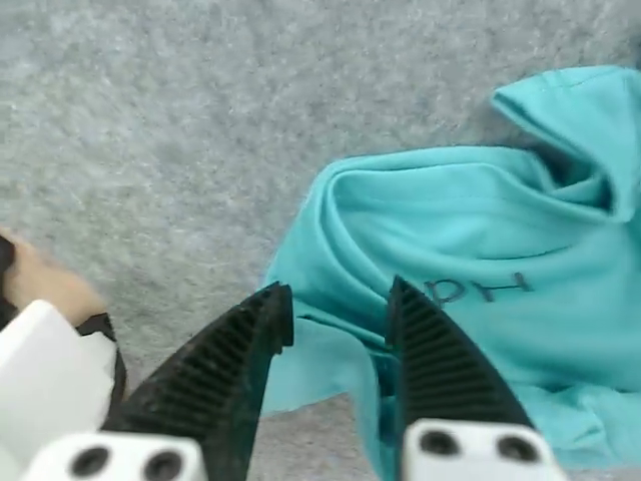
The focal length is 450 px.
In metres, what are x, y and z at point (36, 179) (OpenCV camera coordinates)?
(-0.095, -0.019, 0.156)

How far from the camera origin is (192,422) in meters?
0.08

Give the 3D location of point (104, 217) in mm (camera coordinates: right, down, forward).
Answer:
(-75, -6, 164)

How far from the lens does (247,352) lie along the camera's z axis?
0.341 feet

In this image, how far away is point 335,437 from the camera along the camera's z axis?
0.22 m

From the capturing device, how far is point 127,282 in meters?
0.18

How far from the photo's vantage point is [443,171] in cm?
14.7

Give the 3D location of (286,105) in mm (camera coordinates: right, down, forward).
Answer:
(-9, -42, 150)

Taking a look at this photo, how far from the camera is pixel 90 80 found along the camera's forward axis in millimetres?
144

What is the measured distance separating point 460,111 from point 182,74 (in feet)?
0.30

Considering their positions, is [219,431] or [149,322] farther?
[149,322]

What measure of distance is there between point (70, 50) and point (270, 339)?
107 millimetres

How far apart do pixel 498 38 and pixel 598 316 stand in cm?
9.8

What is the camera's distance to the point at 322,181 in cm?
15.1

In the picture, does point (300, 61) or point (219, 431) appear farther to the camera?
point (300, 61)

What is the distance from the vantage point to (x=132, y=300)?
0.589ft

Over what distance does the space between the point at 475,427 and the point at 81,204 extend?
0.14 m

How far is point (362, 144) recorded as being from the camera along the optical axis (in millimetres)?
157

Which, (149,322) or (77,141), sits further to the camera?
(149,322)

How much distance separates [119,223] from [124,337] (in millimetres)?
52

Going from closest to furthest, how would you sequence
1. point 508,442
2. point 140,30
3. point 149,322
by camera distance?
1. point 508,442
2. point 140,30
3. point 149,322

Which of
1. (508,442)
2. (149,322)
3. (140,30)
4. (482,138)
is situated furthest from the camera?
(149,322)
